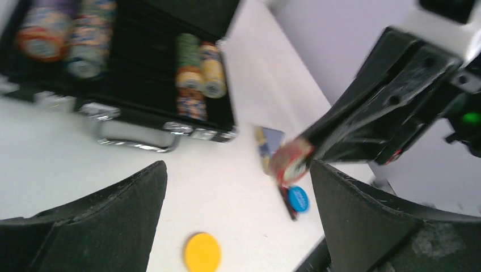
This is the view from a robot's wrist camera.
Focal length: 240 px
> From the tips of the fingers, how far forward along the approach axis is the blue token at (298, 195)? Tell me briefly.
11.9 centimeters ahead.
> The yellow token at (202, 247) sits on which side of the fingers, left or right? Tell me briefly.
My answer: left.
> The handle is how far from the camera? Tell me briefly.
It's about 29.1 centimeters away.
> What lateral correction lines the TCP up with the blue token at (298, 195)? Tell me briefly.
10.5 centimeters to the right, more or less.
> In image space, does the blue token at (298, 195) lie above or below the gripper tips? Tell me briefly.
The blue token at (298, 195) appears below the gripper tips in the picture.
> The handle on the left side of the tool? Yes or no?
yes
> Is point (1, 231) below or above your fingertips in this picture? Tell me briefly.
Point (1, 231) appears below the fingertips in the picture.
